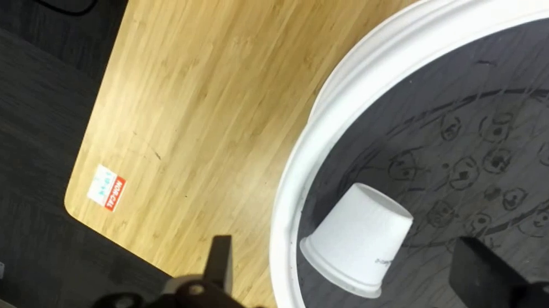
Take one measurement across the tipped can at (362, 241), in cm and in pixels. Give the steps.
Actual size ≈ 3.9 cm
Edges: (323, 220), (394, 258)
Size in pixels = √((394 - 323)² + (258 - 220)²) = 81 px
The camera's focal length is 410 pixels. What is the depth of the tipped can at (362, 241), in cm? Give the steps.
Distance from the camera = focal length × actual size / size in pixels = 410 × 3.9 / 81 = 19.7 cm
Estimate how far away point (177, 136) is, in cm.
42.9
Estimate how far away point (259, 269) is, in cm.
48.3
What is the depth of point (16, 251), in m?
1.715
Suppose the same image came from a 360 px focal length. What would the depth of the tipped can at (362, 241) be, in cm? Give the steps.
Distance from the camera = focal length × actual size / size in pixels = 360 × 3.9 / 81 = 17.3 cm
